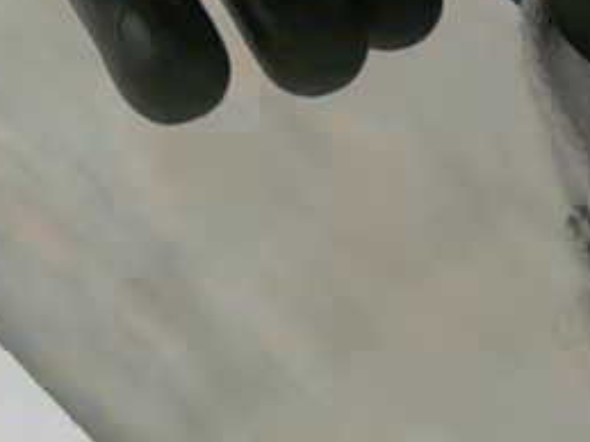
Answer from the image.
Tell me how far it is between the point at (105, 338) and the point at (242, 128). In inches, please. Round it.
7 inches.
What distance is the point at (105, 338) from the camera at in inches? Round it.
26 inches.
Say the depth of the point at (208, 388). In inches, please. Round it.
25 inches.
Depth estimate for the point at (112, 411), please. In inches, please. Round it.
26 inches.
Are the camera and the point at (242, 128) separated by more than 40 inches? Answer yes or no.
No.
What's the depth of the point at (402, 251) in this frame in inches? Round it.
24 inches.
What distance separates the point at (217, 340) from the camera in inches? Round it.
25 inches.
